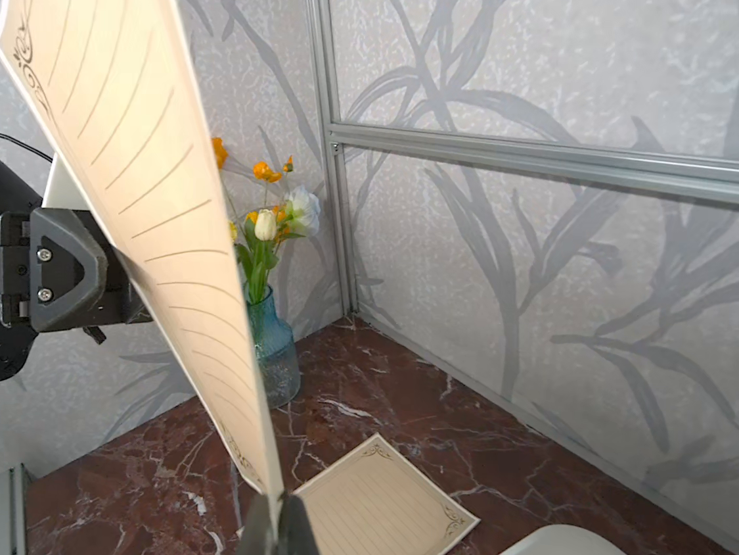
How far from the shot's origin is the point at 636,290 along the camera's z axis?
0.613 metres

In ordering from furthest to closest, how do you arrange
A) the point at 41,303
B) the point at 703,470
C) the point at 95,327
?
the point at 703,470
the point at 95,327
the point at 41,303

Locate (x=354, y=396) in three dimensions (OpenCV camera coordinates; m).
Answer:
(-0.034, 0.196, 0.809)

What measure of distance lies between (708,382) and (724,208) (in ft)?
0.619

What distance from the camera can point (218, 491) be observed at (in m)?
0.644

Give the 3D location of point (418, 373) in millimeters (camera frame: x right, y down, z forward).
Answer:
(79, 163, 854)

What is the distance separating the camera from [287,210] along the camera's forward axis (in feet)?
2.731

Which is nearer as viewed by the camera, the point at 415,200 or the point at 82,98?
the point at 82,98

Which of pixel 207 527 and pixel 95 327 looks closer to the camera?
pixel 95 327

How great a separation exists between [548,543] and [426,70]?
58.7 cm

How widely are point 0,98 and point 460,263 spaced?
743mm

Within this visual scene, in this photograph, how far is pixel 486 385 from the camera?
0.836 m

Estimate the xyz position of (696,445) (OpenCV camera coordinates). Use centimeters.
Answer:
(37.3, 18.3, 62.7)

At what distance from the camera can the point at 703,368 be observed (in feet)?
1.945

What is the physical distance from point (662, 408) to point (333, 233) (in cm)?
60.7

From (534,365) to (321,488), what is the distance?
1.215 feet

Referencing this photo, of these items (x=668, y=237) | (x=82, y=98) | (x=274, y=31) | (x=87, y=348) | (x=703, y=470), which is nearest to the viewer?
(x=82, y=98)

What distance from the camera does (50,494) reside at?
0.636m

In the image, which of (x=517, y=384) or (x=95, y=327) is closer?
(x=95, y=327)

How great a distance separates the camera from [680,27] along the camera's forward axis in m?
0.484

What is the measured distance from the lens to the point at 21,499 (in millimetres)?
624

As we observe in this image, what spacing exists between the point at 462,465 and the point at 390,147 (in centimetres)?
48.0

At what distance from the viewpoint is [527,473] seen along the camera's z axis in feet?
2.227
